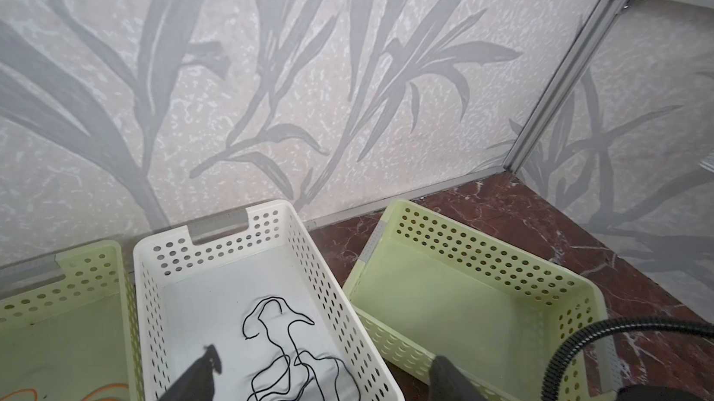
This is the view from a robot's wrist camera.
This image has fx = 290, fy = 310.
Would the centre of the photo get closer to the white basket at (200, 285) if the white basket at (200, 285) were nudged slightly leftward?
no
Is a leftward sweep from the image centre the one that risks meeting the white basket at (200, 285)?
yes
